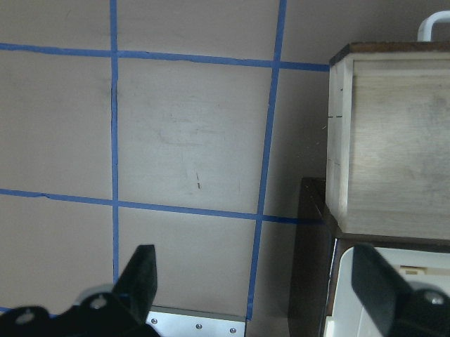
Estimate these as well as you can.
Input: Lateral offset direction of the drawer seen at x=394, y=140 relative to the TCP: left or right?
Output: right
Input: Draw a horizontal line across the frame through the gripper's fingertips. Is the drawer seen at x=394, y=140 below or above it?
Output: above
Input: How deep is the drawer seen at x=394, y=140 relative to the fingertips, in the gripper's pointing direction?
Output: 222mm
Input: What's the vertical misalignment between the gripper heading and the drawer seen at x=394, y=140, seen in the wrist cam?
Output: up 24mm
